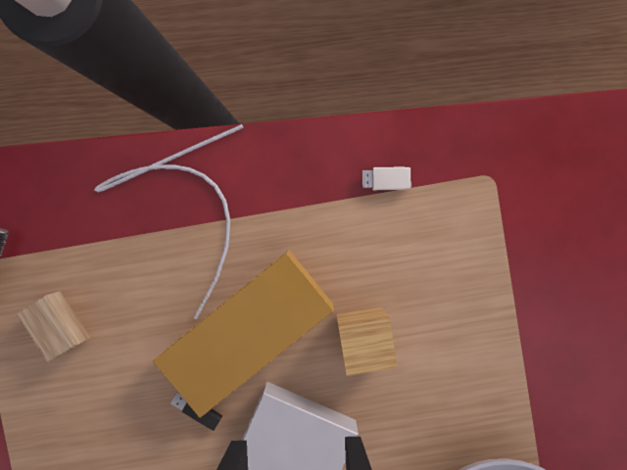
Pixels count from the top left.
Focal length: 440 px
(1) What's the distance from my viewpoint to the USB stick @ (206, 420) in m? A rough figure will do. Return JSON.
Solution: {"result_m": 0.38}
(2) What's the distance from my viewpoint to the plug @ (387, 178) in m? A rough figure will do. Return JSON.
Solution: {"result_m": 0.37}
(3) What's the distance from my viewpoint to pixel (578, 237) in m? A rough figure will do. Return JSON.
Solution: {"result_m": 0.38}
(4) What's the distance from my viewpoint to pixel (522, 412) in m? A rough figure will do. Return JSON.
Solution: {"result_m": 0.38}
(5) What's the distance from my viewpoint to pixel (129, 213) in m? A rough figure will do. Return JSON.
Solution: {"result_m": 0.38}
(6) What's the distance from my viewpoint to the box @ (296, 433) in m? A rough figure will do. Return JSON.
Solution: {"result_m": 0.36}
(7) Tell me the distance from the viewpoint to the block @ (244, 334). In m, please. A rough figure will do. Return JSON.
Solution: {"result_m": 0.35}
